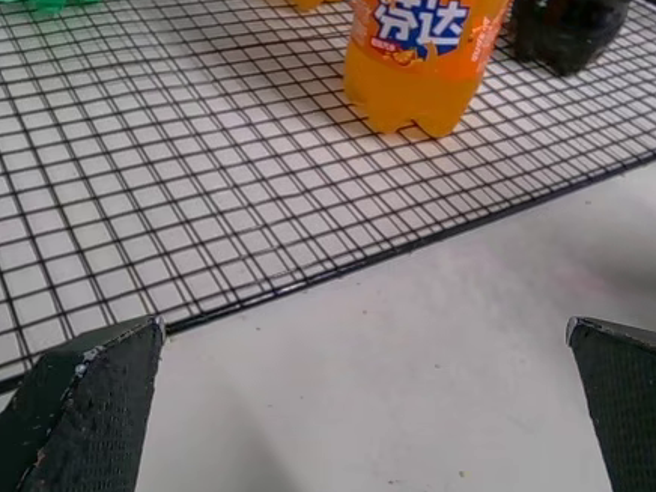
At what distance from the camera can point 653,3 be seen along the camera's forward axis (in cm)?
44.5

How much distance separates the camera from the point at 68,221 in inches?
8.27

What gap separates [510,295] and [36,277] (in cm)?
16.4

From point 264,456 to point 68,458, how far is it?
0.099 meters

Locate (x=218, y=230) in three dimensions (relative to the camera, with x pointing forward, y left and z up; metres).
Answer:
(0.219, 0.040, 0.005)

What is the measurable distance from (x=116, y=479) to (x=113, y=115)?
0.214 m

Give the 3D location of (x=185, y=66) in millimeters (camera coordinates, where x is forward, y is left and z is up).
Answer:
(299, 71, 88)

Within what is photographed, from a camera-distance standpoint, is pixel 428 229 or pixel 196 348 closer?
pixel 196 348

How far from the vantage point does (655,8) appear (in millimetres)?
443

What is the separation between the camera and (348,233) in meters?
0.229

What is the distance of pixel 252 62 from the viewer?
31.2 cm

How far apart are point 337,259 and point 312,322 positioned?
0.033m

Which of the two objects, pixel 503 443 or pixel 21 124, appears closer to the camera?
pixel 503 443

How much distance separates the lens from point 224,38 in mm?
326

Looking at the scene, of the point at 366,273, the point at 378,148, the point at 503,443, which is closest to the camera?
the point at 503,443

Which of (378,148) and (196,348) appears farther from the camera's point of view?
(378,148)

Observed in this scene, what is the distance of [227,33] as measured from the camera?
1.084 feet

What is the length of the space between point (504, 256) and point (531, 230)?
23 millimetres

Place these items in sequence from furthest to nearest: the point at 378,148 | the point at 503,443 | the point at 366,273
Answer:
the point at 378,148, the point at 366,273, the point at 503,443

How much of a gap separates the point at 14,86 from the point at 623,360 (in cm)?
27.0

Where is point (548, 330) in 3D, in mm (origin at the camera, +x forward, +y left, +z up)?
(209, -77, -30)

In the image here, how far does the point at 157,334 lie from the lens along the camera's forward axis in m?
0.102

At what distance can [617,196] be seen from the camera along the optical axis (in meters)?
0.275
